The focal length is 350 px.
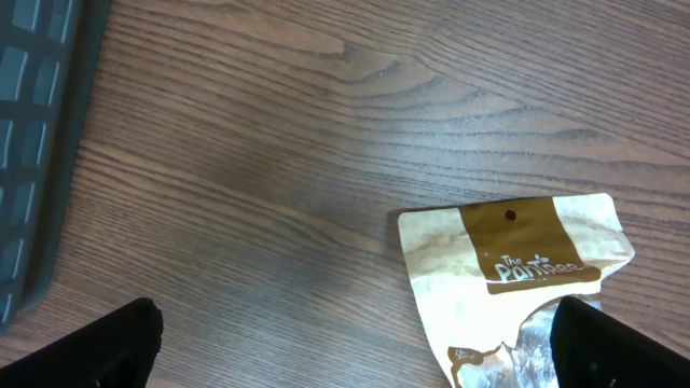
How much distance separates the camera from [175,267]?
26.1cm

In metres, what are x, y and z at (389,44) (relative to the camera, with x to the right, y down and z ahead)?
(0.030, -0.104, 0.241)

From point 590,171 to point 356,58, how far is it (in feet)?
0.610

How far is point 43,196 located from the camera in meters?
0.234

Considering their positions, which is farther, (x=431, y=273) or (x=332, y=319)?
(x=332, y=319)

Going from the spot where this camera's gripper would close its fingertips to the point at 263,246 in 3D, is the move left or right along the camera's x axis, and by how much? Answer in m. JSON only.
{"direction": "left", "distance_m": 0.060}

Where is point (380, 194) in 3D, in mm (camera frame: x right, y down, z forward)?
(24, -1, 253)

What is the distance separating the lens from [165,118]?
24.8cm

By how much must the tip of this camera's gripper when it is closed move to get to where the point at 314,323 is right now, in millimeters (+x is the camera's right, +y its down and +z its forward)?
(-24, 64, 170)

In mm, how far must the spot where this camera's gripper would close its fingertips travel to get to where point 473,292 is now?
143

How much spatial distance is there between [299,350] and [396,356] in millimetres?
74

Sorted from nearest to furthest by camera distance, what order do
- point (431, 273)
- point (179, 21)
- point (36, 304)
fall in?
point (431, 273) < point (179, 21) < point (36, 304)

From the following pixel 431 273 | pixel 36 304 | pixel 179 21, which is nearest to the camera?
pixel 431 273

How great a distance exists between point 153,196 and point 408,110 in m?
0.195

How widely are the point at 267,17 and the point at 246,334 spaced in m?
0.232

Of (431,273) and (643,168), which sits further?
(643,168)

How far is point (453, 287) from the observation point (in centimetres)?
21.4

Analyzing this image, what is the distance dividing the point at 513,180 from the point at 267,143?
0.178m

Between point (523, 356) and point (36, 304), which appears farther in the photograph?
point (36, 304)

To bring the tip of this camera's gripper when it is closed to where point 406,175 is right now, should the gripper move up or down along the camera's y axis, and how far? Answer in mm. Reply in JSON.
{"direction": "up", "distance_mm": 48}

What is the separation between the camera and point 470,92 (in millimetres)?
244

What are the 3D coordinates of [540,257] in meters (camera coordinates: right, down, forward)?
(0.123, 0.039, 0.220)

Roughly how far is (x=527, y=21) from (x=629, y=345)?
23.9cm

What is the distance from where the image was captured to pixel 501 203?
9.84 inches

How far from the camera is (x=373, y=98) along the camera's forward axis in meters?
0.245

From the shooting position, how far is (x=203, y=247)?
25.9cm

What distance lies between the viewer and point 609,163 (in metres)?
0.249
